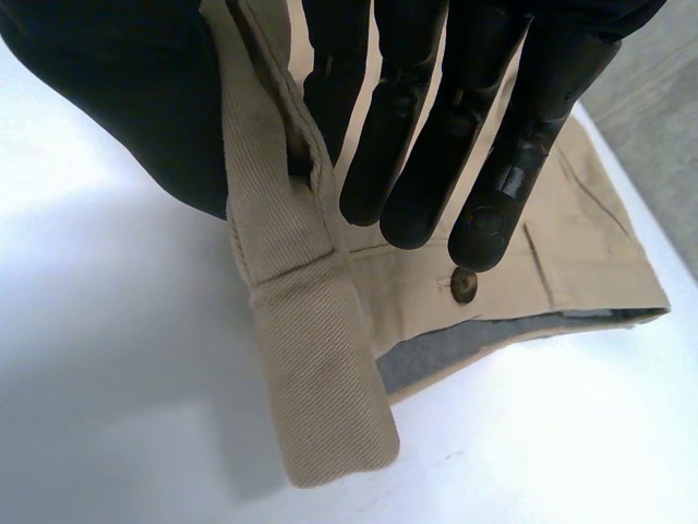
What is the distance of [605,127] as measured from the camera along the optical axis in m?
0.59

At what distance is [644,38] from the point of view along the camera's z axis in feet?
1.79

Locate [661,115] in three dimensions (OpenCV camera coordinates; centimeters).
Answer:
(40.1, -18.2, 54.0)

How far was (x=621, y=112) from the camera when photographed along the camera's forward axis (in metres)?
0.57

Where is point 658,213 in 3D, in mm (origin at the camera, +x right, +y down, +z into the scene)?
(406, -58, 552)

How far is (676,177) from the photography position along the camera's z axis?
0.53 metres

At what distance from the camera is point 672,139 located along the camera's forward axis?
0.53 metres

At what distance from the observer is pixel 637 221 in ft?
1.75

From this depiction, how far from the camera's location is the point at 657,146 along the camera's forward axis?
54.7 cm

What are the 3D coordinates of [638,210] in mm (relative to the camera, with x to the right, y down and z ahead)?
(376, -62, 546)

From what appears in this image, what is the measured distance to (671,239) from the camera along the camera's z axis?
1.783 ft

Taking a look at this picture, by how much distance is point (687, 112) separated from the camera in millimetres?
521

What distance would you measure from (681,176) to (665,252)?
98 millimetres
